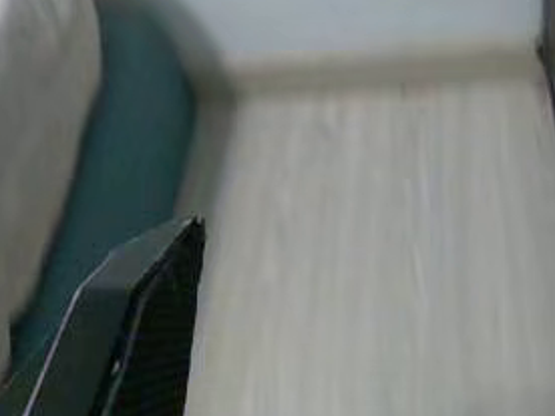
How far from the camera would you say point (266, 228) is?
101.8 centimeters.
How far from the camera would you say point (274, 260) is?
98.9 centimeters.
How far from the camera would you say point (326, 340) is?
90.6 centimeters.
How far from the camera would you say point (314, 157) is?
106.7 centimeters.
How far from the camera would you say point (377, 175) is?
102.3 centimeters.
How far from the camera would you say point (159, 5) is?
102.4 centimeters.
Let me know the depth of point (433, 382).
84.3 centimeters.
